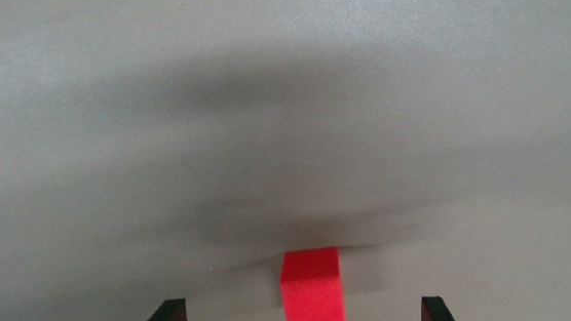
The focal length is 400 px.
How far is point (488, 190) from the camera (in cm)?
24.7
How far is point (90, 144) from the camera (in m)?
0.234
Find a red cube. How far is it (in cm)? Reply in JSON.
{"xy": [311, 289], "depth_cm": 22.8}
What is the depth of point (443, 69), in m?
0.225
